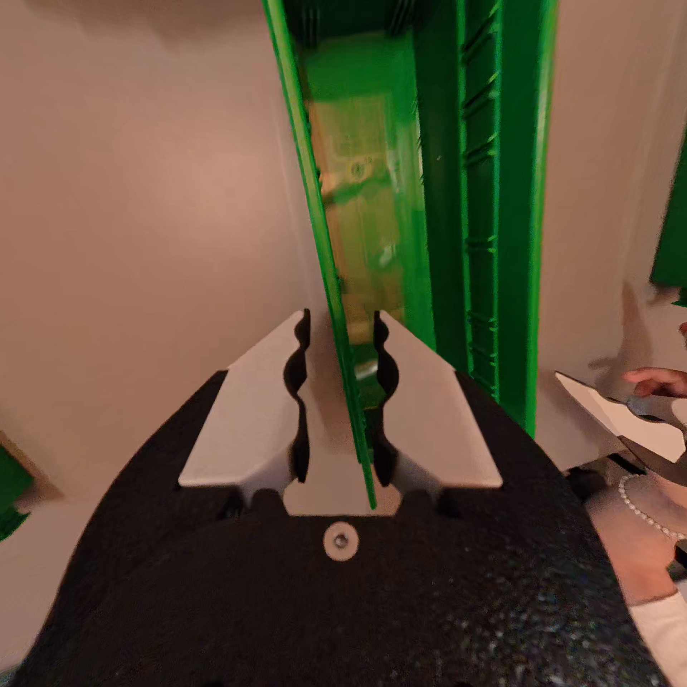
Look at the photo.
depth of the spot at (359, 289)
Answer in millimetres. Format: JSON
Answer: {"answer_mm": 230}
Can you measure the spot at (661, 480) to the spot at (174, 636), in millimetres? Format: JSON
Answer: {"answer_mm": 386}
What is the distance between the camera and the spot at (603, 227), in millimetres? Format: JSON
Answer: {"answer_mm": 283}
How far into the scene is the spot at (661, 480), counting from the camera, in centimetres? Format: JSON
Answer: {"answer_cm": 25.8}
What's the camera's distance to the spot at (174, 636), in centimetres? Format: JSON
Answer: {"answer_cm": 4.0}
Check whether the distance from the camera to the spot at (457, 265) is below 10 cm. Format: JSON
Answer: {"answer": false}
